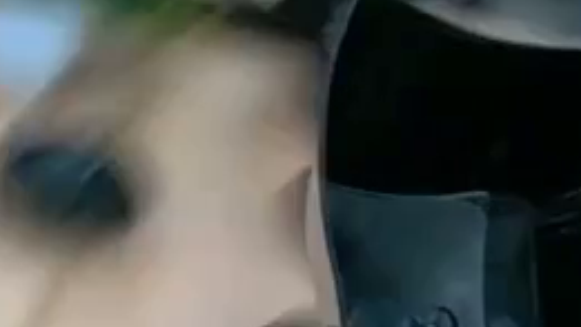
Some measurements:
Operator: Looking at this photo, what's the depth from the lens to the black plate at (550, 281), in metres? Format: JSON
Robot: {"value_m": 0.145}
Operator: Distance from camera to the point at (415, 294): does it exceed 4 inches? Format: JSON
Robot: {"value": true}
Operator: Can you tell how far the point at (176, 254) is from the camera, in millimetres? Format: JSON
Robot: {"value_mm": 423}
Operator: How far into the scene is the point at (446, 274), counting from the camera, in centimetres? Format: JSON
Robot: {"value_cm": 13.6}
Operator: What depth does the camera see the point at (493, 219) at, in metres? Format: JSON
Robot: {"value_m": 0.146}
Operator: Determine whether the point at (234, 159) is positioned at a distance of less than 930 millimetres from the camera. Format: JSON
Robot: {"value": true}
